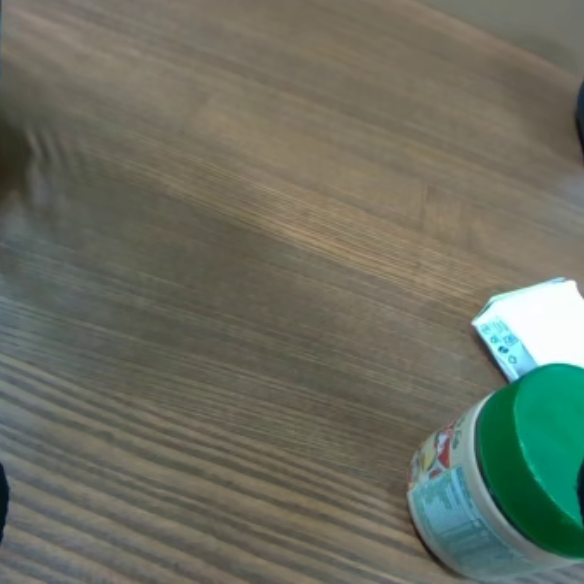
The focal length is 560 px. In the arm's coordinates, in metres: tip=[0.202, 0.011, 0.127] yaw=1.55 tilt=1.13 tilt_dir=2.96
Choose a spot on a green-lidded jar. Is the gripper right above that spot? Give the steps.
Green-lidded jar: at (495, 514)
Going straight down, the gripper lands: below the picture
Offset right in the picture: about 0.103 m
Offset up in the picture: about 0.021 m
Picture right, in the arm's axes = (cos(yaw), sin(yaw)) = (cos(1.55), sin(1.55)) = (0.021, 1.000)
Picture up, in the arm's axes = (-sin(yaw), cos(yaw)) = (-1.000, 0.021)
Move = offset right * picture right + offset up * picture up = 0.103 * (0.021, 1.000) + 0.021 * (-1.000, 0.021) = (-0.019, 0.103) m
New position = tip + move = (0.202, 0.011) + (-0.019, 0.103) = (0.183, 0.114) m
Distance to move = sqrt((-0.019)^2 + 0.103^2) = 0.105 m
Lined up (within 0.02 m)? 0.105 >= 0.02, so no
